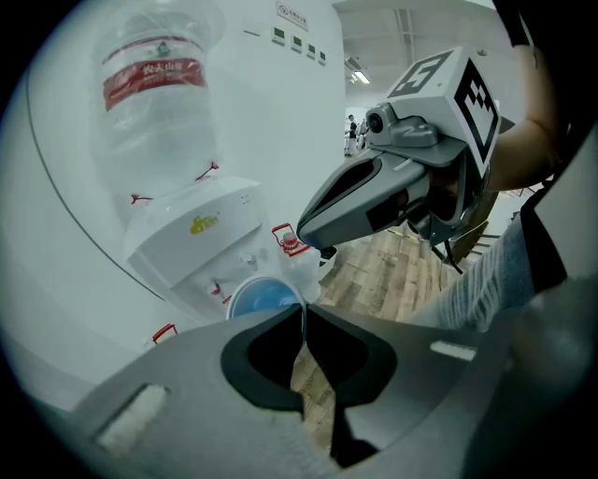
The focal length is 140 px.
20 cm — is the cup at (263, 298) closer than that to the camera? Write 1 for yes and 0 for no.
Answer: 1
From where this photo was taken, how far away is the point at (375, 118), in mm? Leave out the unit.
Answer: 89
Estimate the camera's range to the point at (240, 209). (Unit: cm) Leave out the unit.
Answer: 27.6
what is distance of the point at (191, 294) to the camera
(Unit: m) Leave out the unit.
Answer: 0.251
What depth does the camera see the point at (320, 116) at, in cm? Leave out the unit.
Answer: 75.8
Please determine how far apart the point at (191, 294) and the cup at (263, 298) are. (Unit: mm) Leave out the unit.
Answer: 247
